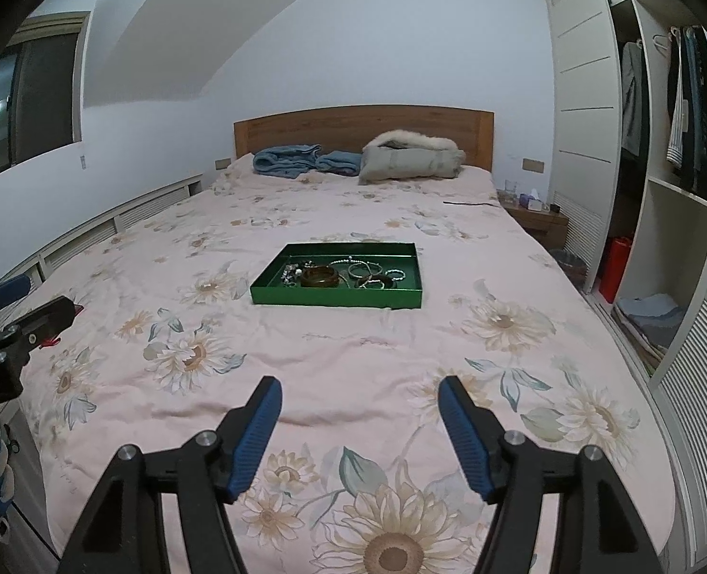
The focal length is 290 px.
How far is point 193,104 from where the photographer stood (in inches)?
72.94

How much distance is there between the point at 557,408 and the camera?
0.255 m

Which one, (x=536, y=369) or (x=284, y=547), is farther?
(x=536, y=369)

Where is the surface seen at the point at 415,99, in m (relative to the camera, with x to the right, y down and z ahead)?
(0.393, -1.228, 1.593)

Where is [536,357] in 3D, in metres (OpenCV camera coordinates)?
(0.252, 0.095, 0.339)

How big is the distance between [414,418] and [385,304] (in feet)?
0.726

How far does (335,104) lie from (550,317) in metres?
1.897

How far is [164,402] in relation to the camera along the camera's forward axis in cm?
30.2

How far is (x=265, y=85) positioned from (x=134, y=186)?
1182 mm

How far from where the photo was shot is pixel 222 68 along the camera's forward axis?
1.684 metres

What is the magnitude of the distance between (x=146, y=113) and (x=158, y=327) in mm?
2036

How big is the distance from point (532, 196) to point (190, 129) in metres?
2.632

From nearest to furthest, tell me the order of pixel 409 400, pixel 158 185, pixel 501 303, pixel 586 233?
pixel 409 400
pixel 501 303
pixel 586 233
pixel 158 185

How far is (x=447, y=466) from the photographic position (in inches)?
9.04

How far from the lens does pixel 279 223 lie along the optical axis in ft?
3.018

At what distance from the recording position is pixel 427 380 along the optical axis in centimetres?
33.3

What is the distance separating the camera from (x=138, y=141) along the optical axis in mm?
1458

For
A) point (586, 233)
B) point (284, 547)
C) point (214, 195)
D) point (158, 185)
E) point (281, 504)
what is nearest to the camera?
point (284, 547)

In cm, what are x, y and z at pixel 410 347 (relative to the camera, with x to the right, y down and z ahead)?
(7.8, 8.2, 38.9)

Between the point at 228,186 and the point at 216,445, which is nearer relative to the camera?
the point at 216,445

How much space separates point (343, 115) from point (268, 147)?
59.6 centimetres

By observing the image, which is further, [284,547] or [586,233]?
[586,233]

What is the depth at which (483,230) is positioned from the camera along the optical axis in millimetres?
835
